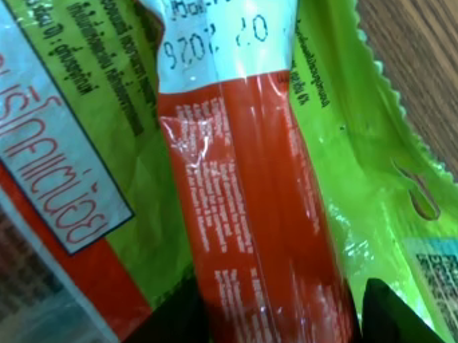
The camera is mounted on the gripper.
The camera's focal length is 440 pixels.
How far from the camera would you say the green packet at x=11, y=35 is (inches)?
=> roughly 2.6 inches
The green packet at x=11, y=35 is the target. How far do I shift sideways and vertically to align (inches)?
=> left by 1.6 inches, then up by 2.3 inches
